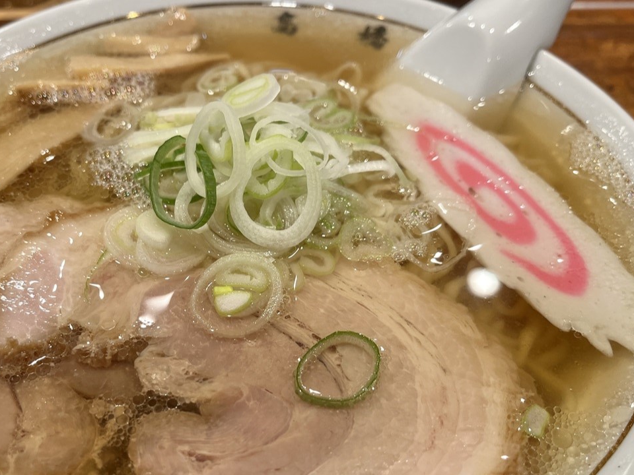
Q1. How far away from the viewer does the chashu pork slice @ (369, 436) sit?
A1. Around 5.8in.

Q2. will need to grip the sliced green onion @ (156, 184), how wide is it
A2. Around 0.7in.

Q3. Distance of the chashu pork slice @ (369, 436) relative to the sliced green onion @ (156, 184)?
A3. Around 3.2in.

Q4. length the chashu pork slice @ (369, 436) please
A4. Around 3.4in.

Q5. How far does the camera sit from the sliced green onion @ (156, 184)?
A5. Around 6.8in.

